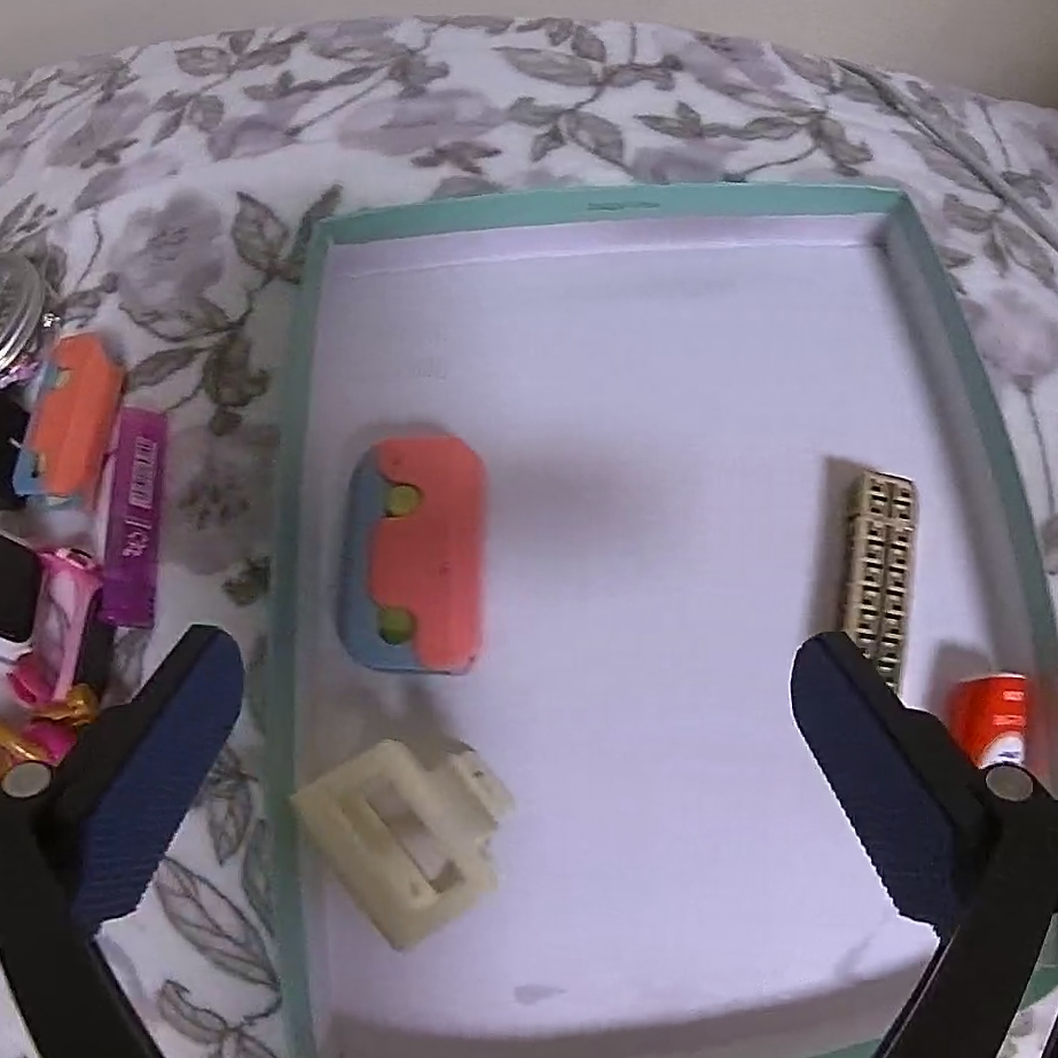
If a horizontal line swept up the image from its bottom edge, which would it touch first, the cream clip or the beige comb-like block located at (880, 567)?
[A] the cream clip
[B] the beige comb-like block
[A]
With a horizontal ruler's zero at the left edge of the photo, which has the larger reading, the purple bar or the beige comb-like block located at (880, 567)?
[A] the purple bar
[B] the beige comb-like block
[B]
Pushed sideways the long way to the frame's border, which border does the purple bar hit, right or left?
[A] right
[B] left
[A]
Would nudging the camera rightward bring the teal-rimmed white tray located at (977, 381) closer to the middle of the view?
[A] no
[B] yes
[B]
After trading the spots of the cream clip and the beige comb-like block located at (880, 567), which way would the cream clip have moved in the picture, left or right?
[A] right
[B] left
[A]
